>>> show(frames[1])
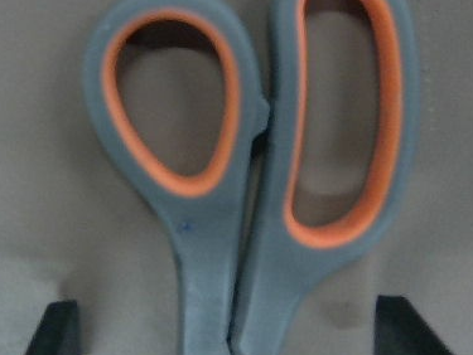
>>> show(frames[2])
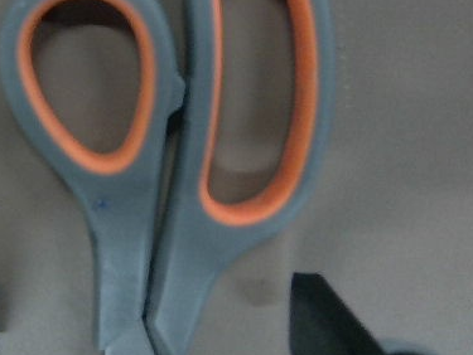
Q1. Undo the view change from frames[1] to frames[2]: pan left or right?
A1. left

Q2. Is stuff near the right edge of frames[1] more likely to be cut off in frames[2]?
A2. no

